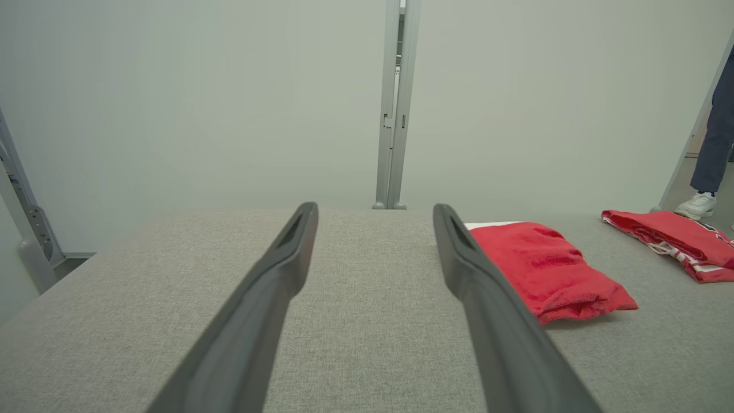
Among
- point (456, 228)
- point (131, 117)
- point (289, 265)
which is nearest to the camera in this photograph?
point (289, 265)

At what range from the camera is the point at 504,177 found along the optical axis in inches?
33.86

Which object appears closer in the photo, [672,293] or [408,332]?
[408,332]

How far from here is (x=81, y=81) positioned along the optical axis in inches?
25.89

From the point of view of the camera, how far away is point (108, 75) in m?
0.659

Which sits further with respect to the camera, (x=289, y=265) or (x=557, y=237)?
(x=557, y=237)

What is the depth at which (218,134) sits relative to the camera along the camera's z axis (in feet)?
2.438

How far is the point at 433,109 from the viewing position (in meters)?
0.762

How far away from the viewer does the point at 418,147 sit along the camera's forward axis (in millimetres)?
803

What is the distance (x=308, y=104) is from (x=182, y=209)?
19.32 inches

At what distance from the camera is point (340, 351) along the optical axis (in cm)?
24.9

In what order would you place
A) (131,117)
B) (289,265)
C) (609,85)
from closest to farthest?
(289,265)
(131,117)
(609,85)

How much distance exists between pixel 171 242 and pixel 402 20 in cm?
68.3

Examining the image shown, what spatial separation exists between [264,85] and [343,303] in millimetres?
614

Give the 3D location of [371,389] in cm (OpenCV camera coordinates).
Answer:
(0.5, 15.6, 22.2)

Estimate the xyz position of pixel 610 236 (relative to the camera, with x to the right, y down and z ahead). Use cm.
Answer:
(41.8, 6.8, 46.2)

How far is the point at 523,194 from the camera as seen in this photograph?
0.891 meters

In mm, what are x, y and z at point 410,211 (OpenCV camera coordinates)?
(84, 28, 529)

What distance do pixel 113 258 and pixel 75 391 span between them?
8.46 inches

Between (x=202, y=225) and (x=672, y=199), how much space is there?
143.2 centimetres

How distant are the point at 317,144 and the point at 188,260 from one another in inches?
19.08

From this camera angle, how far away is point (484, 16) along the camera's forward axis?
679 millimetres

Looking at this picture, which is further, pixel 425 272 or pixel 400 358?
pixel 425 272
